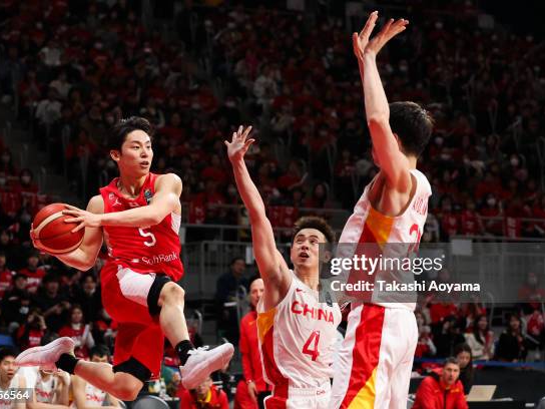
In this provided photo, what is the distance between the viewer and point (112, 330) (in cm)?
1359

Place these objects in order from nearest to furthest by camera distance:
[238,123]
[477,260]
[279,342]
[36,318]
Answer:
1. [279,342]
2. [36,318]
3. [477,260]
4. [238,123]

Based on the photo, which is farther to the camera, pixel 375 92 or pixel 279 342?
pixel 279 342

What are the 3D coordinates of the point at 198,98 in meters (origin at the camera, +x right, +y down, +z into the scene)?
(-1.45, -2.08, 21.19)

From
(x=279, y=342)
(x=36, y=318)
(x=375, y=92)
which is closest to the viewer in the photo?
(x=375, y=92)

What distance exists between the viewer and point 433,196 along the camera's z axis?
1945cm

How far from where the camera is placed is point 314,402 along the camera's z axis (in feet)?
21.7

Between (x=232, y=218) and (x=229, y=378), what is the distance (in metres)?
5.47

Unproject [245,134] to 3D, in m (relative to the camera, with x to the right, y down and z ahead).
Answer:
(-0.15, -0.40, 6.22)

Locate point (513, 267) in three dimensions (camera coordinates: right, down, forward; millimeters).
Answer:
(3769, 979, 16923)

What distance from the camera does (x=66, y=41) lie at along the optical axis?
21061 mm

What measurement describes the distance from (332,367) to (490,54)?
20285 millimetres

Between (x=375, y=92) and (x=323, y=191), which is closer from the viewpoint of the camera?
(x=375, y=92)

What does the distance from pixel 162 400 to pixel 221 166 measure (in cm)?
906

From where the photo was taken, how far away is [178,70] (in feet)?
72.1

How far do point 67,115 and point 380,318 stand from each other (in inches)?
541

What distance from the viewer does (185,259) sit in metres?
16.1

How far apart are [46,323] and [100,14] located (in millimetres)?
11167

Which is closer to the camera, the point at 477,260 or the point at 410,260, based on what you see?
the point at 410,260

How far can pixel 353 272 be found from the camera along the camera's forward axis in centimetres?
565

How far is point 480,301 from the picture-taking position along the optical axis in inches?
647

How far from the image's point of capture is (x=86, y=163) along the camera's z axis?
17756mm

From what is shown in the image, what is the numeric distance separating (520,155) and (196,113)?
6.65 meters
